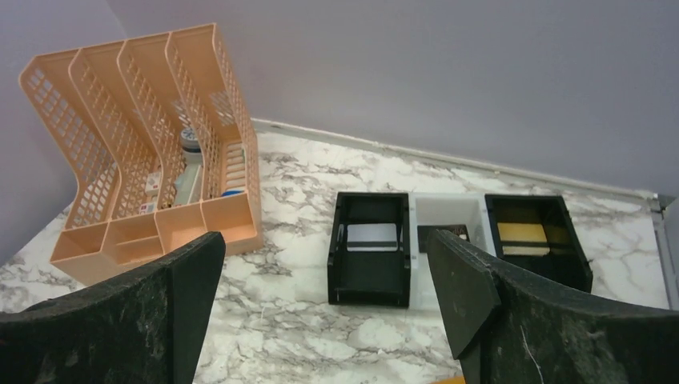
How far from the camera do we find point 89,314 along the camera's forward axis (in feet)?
0.224

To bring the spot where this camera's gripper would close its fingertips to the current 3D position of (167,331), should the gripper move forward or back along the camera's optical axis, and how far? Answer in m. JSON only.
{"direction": "back", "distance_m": 0.051}

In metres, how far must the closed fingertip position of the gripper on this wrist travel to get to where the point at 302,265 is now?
0.468

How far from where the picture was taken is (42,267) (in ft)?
2.128

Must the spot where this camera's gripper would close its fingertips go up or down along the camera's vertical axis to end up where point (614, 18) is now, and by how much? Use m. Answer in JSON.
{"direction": "up", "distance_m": 0.250}

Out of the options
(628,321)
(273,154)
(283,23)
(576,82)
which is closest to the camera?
(628,321)

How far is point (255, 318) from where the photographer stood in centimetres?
54.7

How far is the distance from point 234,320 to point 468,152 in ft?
1.782

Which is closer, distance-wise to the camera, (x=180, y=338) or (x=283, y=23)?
(x=180, y=338)

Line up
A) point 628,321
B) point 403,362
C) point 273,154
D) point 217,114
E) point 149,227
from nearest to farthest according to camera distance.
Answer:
point 628,321
point 403,362
point 149,227
point 217,114
point 273,154

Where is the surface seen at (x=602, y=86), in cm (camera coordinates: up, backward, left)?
(16.3, -51.8, -39.4)

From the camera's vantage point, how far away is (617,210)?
0.611 metres

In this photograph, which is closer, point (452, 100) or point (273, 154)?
point (452, 100)

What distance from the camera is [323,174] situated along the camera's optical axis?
0.736 meters

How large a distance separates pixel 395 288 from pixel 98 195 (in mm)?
609

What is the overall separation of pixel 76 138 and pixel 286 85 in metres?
0.426

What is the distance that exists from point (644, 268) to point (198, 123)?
2.675 feet

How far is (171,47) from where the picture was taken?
609mm

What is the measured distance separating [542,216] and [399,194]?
9.43 inches

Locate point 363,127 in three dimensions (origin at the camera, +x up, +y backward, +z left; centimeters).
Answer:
(14.8, -77.0, -4.8)

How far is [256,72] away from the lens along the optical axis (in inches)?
30.19

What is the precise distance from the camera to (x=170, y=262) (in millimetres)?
103

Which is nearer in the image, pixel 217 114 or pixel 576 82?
pixel 576 82

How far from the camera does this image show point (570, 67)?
1.693ft

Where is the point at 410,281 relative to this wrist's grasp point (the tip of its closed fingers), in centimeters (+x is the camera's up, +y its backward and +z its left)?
(-10.6, -34.7, -10.4)

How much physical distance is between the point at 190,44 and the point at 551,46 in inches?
23.64

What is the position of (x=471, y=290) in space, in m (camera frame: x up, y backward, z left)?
(-0.028, -0.103, -0.038)
